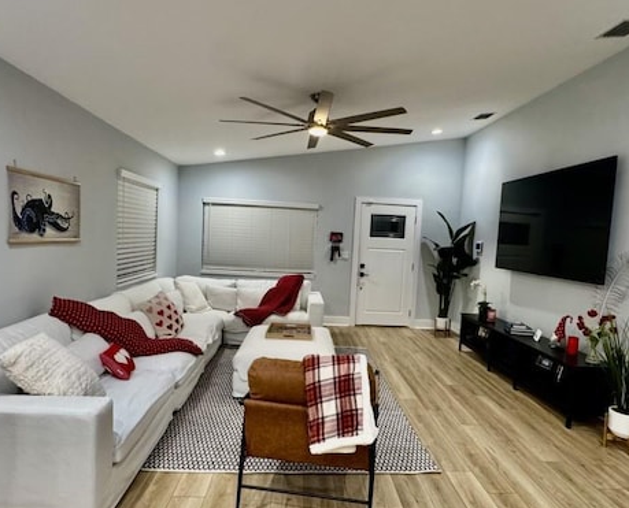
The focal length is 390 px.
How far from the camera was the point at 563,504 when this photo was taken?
7.35ft

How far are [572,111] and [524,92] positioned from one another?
0.50 m

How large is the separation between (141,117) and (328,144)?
2.63m

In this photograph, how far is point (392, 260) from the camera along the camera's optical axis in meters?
6.15

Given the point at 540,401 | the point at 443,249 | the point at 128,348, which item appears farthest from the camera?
the point at 443,249

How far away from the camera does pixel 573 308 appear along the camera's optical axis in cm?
369

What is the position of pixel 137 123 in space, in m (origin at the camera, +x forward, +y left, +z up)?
(3.79, 1.78, 1.30)

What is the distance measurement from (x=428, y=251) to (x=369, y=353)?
214cm

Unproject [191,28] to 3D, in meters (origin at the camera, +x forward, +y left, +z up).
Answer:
(2.10, 0.69, 1.25)

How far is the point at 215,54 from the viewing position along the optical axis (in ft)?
8.03

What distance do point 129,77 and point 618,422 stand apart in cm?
416

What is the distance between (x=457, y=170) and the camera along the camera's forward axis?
20.1 ft

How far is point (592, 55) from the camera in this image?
3.27 metres

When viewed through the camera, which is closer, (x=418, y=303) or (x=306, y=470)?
(x=306, y=470)

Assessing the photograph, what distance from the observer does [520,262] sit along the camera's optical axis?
4340 millimetres

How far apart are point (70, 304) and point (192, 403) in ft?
4.01

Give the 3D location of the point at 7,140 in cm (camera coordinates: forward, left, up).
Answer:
(238, 198, 73)

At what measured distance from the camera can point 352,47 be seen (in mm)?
2549

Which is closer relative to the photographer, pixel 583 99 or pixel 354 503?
pixel 354 503

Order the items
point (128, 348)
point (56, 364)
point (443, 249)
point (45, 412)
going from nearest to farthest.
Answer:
point (45, 412)
point (56, 364)
point (128, 348)
point (443, 249)

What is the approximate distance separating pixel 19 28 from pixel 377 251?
16.4ft

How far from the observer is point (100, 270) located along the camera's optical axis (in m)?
3.72
